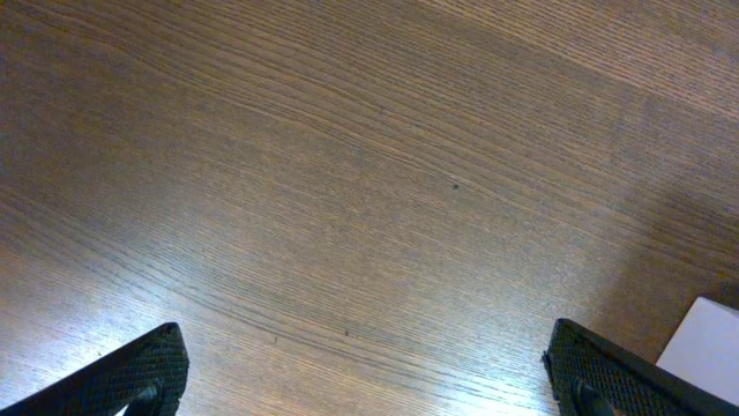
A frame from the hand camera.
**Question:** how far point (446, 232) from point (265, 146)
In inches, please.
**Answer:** ~5.8 inches.

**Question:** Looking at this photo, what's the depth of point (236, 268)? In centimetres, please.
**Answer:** ~29.1 centimetres.

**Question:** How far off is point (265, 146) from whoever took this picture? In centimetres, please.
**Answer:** ~27.0 centimetres.

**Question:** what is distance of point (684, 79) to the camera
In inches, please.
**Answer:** ~9.8 inches.

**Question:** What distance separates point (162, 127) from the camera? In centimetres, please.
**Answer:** ~27.1 centimetres.

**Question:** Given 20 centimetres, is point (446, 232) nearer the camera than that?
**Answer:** Nope.

